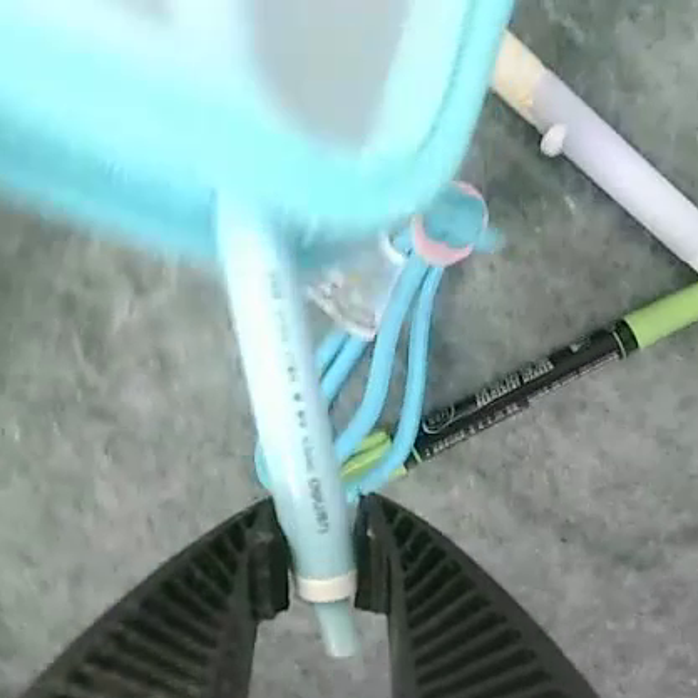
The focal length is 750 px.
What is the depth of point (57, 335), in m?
0.22
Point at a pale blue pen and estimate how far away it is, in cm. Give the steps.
Position in the image: (280, 370)
Opposite edges: (256, 431), (327, 416)
Size in the image = √((327 - 256)² + (431 - 416)²) = 73 px
Physical size ≈ 1.2 cm
Depth = focal length × physical size / size in the image = 750 × 1.2 / 73 = 12.3 cm
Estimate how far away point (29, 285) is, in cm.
21.7
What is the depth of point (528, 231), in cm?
21.3
